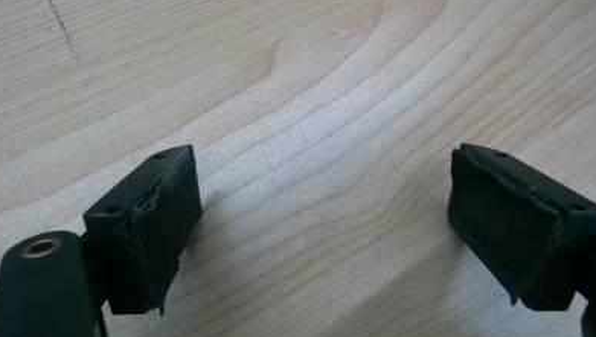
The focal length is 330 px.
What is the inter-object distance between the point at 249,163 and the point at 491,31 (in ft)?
0.375

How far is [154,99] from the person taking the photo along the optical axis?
12.0 centimetres

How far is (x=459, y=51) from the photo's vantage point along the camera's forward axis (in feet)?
0.430

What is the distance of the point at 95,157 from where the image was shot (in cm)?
11.0

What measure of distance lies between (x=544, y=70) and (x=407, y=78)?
0.055 m

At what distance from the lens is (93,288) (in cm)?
5.5

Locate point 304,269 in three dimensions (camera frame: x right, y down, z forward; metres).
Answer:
(0.002, 0.029, 0.095)

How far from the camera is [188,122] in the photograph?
11.6cm

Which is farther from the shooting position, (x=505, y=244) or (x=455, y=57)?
(x=455, y=57)

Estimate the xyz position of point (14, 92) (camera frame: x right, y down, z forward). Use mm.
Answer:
(-103, -28, 121)

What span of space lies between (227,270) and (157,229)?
33 millimetres

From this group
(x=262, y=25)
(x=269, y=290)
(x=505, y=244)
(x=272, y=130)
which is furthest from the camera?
(x=262, y=25)

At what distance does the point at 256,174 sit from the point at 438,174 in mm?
59

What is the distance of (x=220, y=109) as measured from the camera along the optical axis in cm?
11.8

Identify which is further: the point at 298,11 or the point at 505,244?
the point at 298,11

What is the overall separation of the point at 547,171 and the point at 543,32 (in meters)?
0.066

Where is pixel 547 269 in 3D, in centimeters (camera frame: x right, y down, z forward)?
(4.8, 1.9, 6.2)

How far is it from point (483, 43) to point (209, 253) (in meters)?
0.131

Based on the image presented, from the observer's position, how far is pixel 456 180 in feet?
0.280

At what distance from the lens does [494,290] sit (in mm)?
92

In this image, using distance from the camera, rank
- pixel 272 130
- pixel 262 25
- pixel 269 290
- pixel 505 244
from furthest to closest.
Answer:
pixel 262 25 > pixel 272 130 > pixel 269 290 > pixel 505 244

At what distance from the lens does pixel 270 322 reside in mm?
88

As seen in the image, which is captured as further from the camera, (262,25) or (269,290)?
(262,25)
